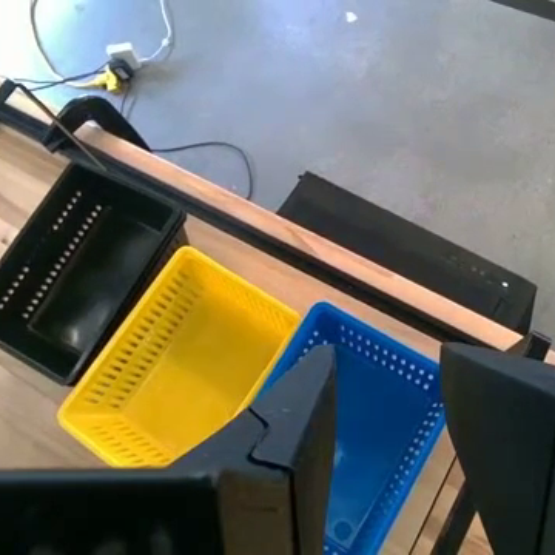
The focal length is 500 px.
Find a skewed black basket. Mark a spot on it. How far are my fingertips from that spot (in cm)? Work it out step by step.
Where the fingertips would meet: at (391, 364), depth ~ 10.9 cm
Skewed black basket: at (96, 244), depth ~ 45.3 cm
Forward = object depth - fingertip depth = 45.3 - 10.9 = 34.4 cm
Right of the fingertips ~ -23.5 cm
Down from the fingertips ~ -5.1 cm
Distance = sqrt(forward**2 + right**2 + down**2) = sqrt(34.4**2 + (-23.5)**2 + (-5.1)**2) = 42.0 cm
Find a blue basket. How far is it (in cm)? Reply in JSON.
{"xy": [390, 415], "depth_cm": 39.3}
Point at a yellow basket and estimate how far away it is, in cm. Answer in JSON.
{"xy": [174, 376], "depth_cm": 42.1}
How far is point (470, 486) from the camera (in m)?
0.088
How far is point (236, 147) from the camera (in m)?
1.645
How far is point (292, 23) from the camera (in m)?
1.814
